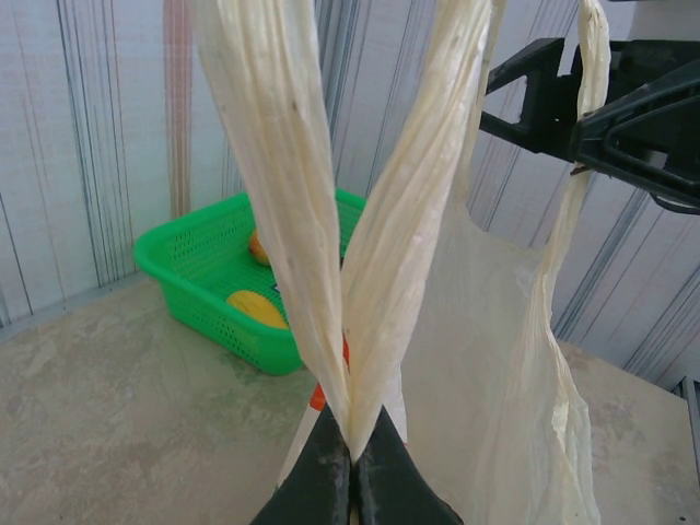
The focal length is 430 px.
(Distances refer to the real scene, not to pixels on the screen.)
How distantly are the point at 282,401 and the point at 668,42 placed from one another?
1.411 ft

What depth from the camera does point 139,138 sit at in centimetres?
55.1

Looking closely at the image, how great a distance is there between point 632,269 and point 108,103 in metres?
0.749

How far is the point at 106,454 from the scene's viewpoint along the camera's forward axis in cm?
37.8

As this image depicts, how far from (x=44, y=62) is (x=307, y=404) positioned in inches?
17.62

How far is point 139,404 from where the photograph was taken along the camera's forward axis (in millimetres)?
427

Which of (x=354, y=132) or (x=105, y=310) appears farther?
(x=354, y=132)

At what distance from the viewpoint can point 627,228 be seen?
0.617m

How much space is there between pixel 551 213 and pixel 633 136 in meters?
0.529

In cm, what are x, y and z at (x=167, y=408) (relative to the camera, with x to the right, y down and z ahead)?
(-18.0, 15.1, 42.9)

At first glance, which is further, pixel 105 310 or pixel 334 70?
pixel 334 70

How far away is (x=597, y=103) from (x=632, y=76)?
50mm

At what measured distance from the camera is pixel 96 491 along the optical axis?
0.350 metres

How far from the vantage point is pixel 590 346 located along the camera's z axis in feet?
2.298

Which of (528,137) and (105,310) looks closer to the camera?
(528,137)

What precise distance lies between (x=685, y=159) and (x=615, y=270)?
0.534 metres

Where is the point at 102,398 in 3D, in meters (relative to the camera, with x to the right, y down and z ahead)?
(-0.244, 0.139, 0.424)

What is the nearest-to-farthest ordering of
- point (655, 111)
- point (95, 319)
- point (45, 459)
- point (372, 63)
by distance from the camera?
point (655, 111)
point (45, 459)
point (95, 319)
point (372, 63)

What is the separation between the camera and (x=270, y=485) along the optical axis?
0.383 m

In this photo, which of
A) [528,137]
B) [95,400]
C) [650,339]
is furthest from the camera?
[650,339]

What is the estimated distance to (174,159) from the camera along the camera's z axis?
0.611 metres

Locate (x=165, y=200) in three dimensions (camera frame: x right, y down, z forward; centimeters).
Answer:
(-26.6, -8.7, 62.8)

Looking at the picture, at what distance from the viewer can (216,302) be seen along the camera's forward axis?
43.7 centimetres
